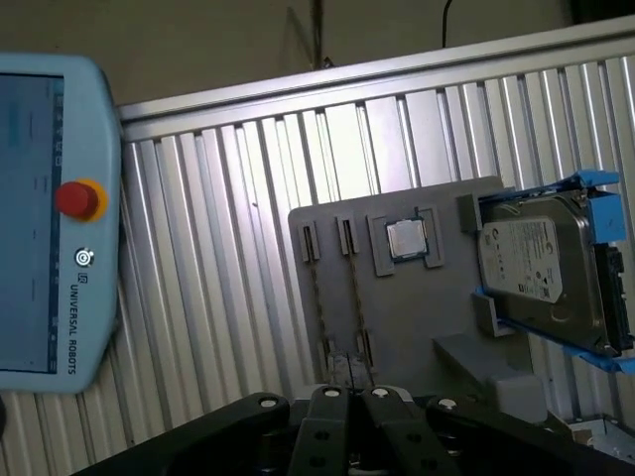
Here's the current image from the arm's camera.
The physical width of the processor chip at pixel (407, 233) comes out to 3.4 cm.
